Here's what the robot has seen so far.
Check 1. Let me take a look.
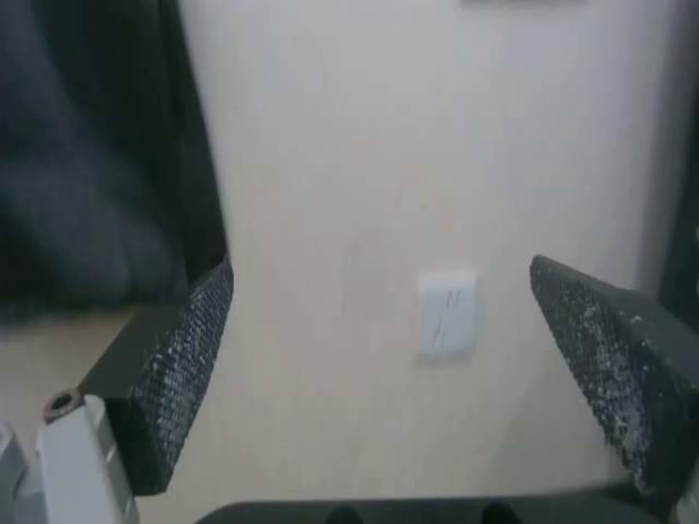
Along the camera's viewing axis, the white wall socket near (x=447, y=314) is twenty inches out.
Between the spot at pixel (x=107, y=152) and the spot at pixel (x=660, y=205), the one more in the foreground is the spot at pixel (x=107, y=152).
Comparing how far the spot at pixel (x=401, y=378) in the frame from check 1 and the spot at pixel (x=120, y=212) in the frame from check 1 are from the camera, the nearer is the spot at pixel (x=120, y=212) in the frame from check 1.
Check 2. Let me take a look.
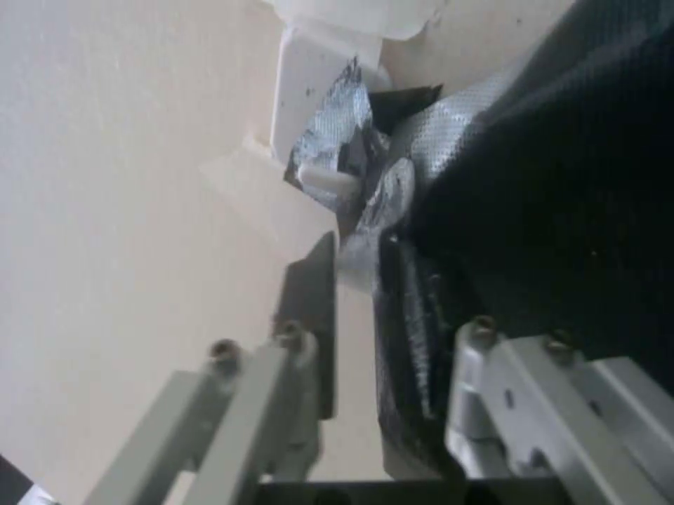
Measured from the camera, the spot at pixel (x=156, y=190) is nine inches away.
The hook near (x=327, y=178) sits five inches from the camera.
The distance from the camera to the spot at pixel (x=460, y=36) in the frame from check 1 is sixteen inches.
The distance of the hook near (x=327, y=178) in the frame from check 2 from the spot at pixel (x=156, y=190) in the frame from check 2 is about six inches.
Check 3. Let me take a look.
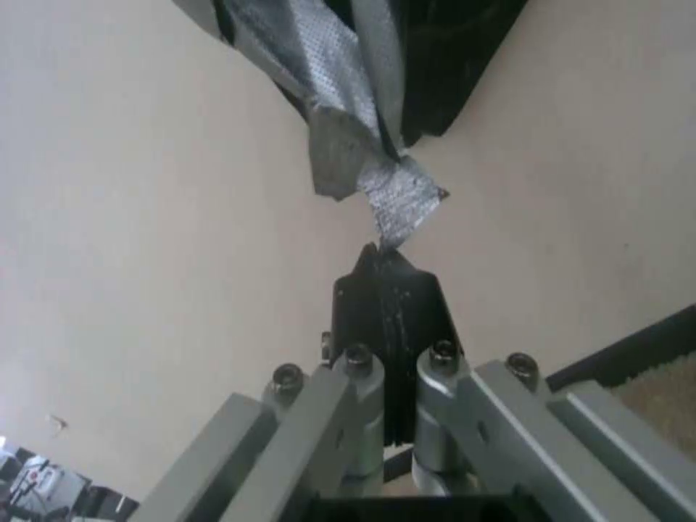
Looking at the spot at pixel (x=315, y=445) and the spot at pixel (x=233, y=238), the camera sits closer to the spot at pixel (x=315, y=445).
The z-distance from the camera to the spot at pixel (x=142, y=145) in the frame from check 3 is fifteen inches.
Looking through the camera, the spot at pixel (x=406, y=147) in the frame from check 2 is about four inches away.
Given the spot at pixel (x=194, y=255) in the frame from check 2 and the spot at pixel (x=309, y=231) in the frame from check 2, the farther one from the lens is the spot at pixel (x=194, y=255) in the frame from check 2.
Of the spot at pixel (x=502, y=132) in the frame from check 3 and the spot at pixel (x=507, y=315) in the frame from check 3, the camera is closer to the spot at pixel (x=502, y=132) in the frame from check 3.
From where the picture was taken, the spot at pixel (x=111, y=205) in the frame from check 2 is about ten inches away.
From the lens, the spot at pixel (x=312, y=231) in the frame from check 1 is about eighteen inches away.
